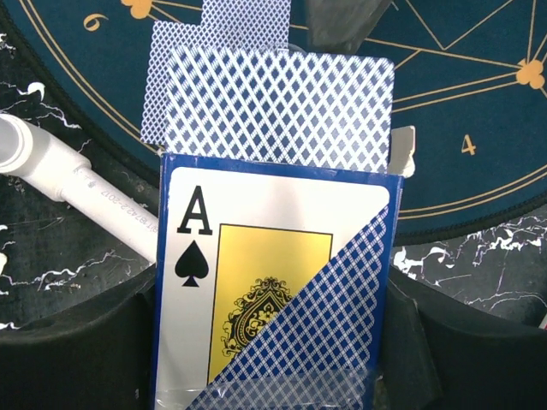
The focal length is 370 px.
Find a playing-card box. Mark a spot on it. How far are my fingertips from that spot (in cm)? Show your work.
Where the fingertips would meet: at (270, 255), depth ≈ 14.9 cm
Playing-card box: at (276, 230), depth ≈ 10.1 cm
Ahead = object depth − fingertip depth = 10.1 − 14.9 = -4.8 cm
Right of the fingertips ≈ 0.2 cm
Down from the fingertips ≈ -1.3 cm
Total distance = √(ahead² + right² + down²) = √((-4.8)² + 0.2² + (-1.3)²) = 5.0 cm
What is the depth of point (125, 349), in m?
0.082
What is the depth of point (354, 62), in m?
0.104
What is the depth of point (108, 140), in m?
0.255
